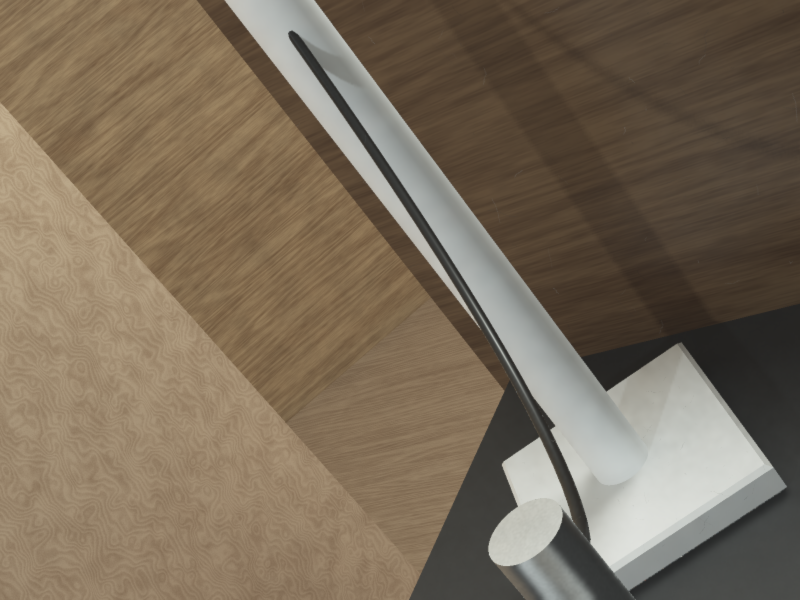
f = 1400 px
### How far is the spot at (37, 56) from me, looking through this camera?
roughly 94.3 inches

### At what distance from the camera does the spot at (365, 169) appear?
roughly 19.9 inches

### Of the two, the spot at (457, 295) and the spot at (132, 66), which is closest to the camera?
the spot at (457, 295)

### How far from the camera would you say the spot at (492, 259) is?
roughly 20.7 inches

